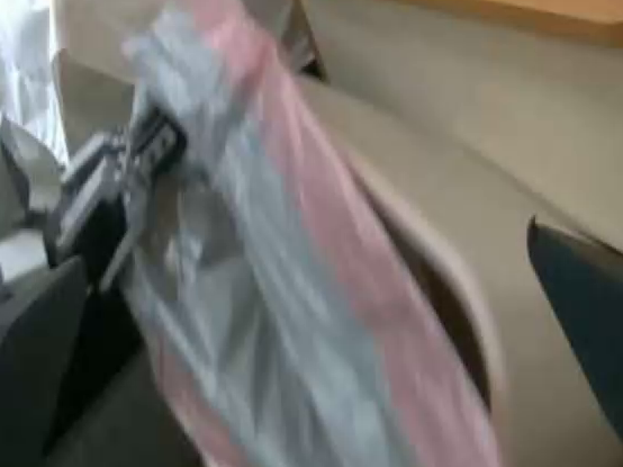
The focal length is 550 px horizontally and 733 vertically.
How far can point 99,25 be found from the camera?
0.436 metres

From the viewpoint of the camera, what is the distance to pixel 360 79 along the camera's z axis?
0.570m

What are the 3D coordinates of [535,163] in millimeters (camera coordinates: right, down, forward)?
(169, -40, 425)

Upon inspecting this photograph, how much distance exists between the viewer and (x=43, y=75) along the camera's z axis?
416 millimetres

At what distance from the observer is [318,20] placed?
0.566 meters

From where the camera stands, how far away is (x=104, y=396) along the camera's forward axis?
68.8 centimetres

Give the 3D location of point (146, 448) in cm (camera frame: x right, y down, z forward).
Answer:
(-22.9, 22.4, 75.2)

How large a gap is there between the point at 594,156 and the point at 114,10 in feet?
1.230

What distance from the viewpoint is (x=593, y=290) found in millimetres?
106

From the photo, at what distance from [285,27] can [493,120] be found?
31.1 centimetres

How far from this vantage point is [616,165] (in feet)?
1.195

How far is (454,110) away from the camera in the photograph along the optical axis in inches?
18.47

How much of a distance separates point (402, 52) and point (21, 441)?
435mm

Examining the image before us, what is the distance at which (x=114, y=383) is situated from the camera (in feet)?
2.273

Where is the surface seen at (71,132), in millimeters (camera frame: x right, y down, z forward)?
(-196, -62, 429)
